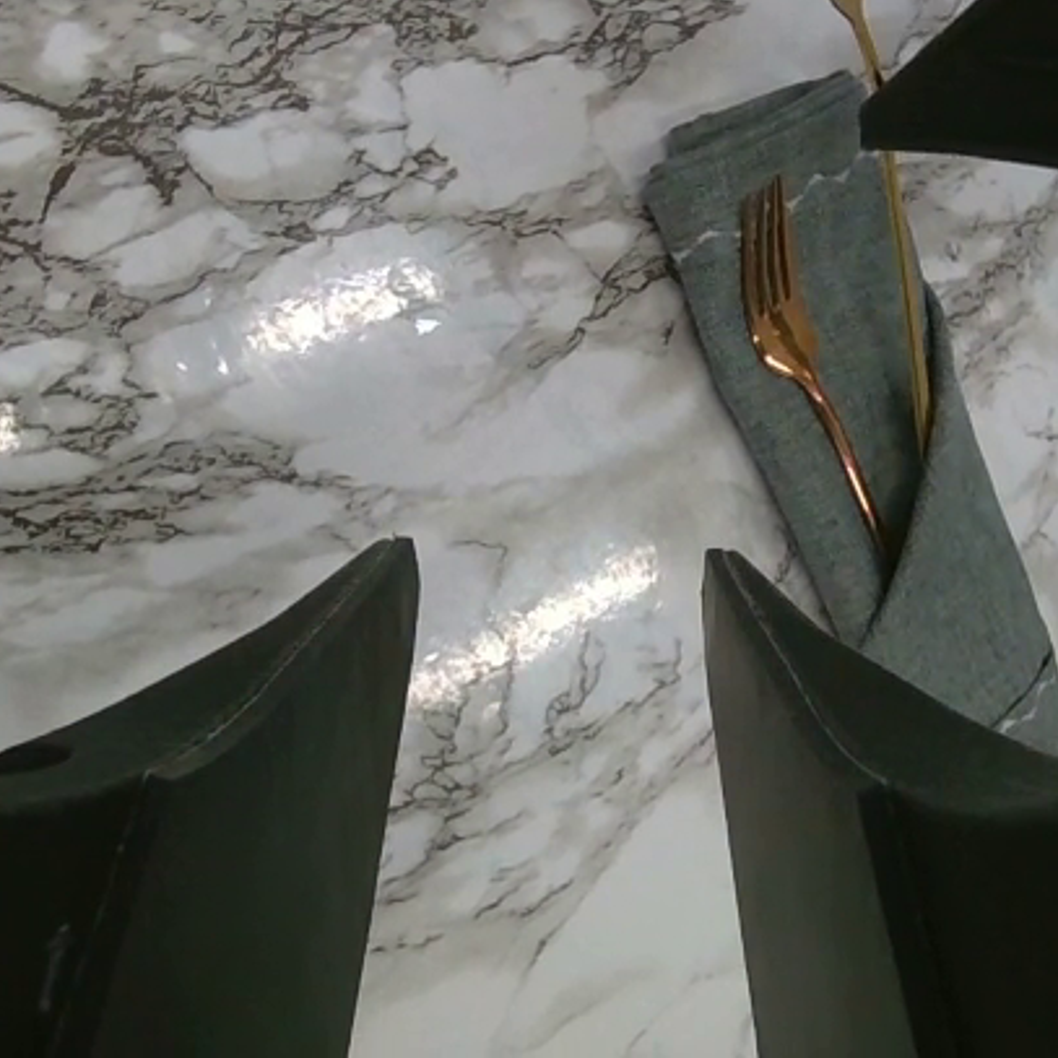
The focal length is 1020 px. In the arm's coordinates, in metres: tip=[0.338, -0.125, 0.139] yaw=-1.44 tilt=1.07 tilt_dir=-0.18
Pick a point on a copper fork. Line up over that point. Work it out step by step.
Copper fork: at (778, 315)
Where the gripper would land: (329, 570)
Gap right in the image ≈ 0.128 m
Gap up in the image ≈ 0.076 m
Image right, in the arm's axes = (cos(yaw), sin(yaw)) = (cos(-1.44), sin(-1.44)) = (0.130, -0.991)
Image up, in the arm's axes = (-sin(yaw), cos(yaw)) = (0.991, 0.130)
Move = gap right × image right + gap up × image up = 0.128 × (0.130, -0.991) + 0.076 × (0.991, 0.130) = (0.092, -0.117) m
Goal = tip + move = (0.338, -0.125) + (0.092, -0.117) = (0.430, -0.242) m
Length of the move = √(0.092² + (-0.117)²) = 0.149 m
Lined up to begin with (within 0.02 m)? 0.149 ≥ 0.02, so no
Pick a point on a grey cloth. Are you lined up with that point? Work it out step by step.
Grey cloth: at (957, 627)
Where the gripper would land: (329, 570)
Gap right in the image ≈ 0.200 m
Gap up in the image ≈ -0.020 m
Image right, in the arm's axes = (cos(yaw), sin(yaw)) = (cos(-1.44), sin(-1.44)) = (0.130, -0.991)
Image up, in the arm's axes = (-sin(yaw), cos(yaw)) = (0.991, 0.130)
Move = gap right × image right + gap up × image up = 0.200 × (0.130, -0.991) + (-0.020) × (0.991, 0.130) = (0.006, -0.201) m
Goal = tip + move = (0.338, -0.125) + (0.006, -0.201) = (0.344, -0.326) m
Length of the move = √(0.006² + (-0.201)²) = 0.201 m
Lined up (within 0.02 m)? 0.201 ≥ 0.02, so no
